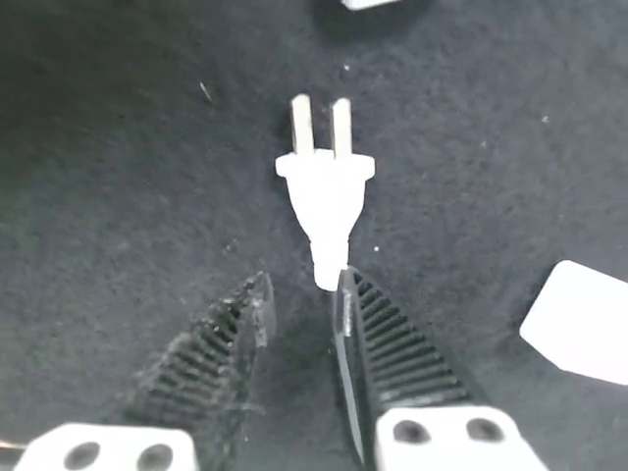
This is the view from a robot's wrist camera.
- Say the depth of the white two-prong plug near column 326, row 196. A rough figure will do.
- 12 cm
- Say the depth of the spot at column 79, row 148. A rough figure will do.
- 12 cm
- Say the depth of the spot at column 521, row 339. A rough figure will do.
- 15 cm
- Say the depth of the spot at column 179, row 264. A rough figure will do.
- 13 cm
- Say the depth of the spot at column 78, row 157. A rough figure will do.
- 12 cm
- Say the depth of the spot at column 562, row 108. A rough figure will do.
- 13 cm
